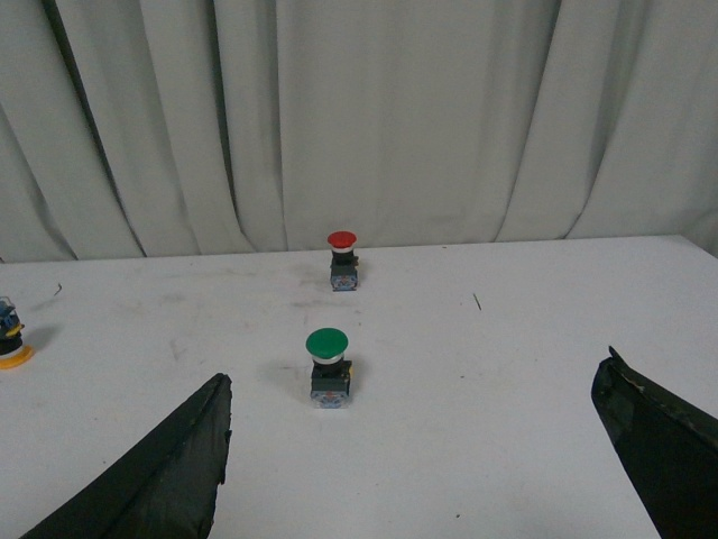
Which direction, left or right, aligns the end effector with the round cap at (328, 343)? Confirmed: left.
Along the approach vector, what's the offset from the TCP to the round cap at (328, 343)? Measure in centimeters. Around 24.1 cm forward.
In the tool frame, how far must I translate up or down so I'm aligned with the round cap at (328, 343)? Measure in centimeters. It's 18.4 cm down.
